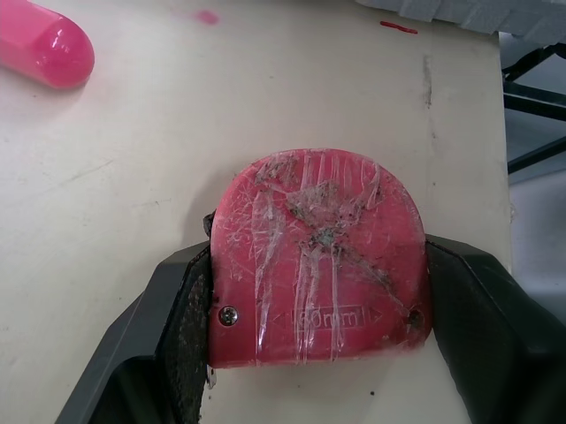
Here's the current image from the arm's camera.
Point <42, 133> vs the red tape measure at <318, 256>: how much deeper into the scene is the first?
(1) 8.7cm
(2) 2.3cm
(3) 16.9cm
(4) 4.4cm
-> 2
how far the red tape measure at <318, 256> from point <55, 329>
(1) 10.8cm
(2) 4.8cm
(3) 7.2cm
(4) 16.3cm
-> 3
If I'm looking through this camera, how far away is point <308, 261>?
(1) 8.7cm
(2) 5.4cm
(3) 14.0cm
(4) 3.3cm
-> 1
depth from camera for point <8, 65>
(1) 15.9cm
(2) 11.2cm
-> 2
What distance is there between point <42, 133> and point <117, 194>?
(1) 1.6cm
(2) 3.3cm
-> 2
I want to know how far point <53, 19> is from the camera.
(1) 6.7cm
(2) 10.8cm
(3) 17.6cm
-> 2
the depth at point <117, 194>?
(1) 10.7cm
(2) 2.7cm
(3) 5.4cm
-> 1
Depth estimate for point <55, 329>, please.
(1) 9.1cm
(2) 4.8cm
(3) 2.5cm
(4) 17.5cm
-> 1
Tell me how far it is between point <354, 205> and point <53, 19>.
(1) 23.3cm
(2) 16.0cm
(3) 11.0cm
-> 3
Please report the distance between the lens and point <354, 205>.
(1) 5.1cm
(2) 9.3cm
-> 2
